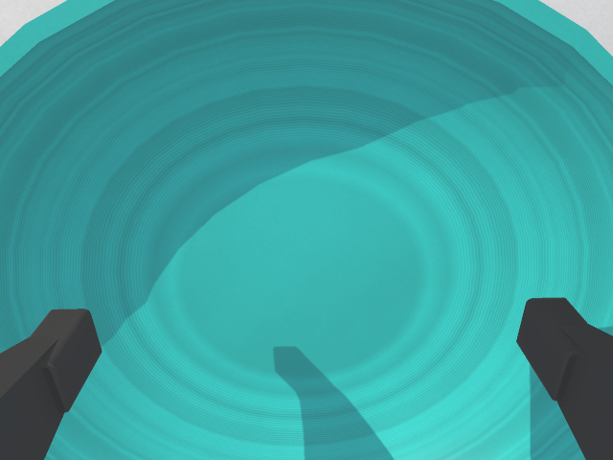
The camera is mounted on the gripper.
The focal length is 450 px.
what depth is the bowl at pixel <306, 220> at 13.0 cm
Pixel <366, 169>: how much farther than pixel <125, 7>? 5.0 cm
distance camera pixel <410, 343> 15.3 cm
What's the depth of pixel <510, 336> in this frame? 14.1 cm
